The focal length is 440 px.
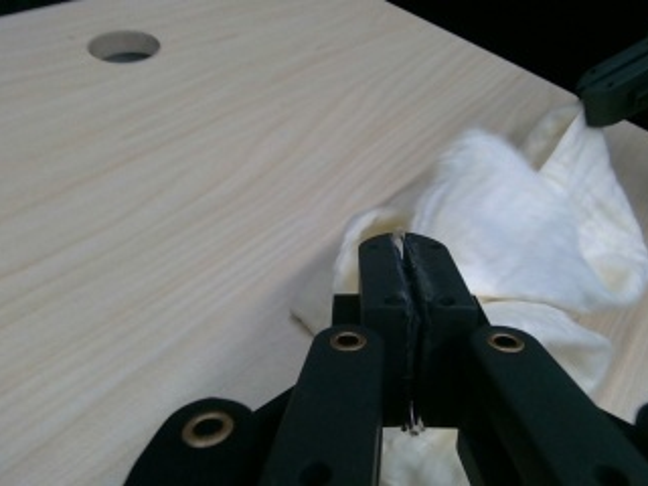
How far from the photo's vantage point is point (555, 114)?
0.22 m

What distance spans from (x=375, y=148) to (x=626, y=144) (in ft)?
0.67

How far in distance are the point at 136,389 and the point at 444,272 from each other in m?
0.15

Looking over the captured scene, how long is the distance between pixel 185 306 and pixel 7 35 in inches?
10.74

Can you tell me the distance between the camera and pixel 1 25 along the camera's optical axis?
340mm

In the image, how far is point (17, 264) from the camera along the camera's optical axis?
8.45 inches

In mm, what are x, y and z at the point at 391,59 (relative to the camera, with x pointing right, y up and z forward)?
(58, 156, 369)

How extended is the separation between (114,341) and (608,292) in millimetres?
204

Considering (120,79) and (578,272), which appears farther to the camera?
(120,79)

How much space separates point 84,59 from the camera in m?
0.33

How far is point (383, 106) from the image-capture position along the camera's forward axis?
0.32 meters

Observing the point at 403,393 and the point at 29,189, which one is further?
the point at 29,189

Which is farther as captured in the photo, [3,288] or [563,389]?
[3,288]

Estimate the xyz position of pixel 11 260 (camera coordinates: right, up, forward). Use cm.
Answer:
(-14.4, -0.8, 21.6)

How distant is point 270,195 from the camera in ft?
0.84

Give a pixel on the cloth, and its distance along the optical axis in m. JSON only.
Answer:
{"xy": [527, 213], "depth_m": 0.178}

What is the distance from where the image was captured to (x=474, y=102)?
339 millimetres

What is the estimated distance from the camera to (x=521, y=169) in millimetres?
192
